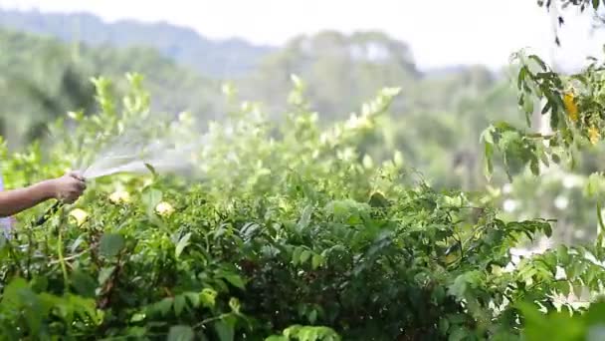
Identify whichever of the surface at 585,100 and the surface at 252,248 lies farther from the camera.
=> I think the surface at 585,100.
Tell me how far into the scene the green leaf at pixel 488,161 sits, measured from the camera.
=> The camera is 12.9ft from the green leaf at pixel 488,161.
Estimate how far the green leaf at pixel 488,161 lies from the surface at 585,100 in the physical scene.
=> Somewhere around 1.2ft.
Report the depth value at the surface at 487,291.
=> It's about 11.6ft away.
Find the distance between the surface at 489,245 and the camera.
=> Depth: 12.2ft.
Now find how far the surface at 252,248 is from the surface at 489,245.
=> Roughly 2.1ft.
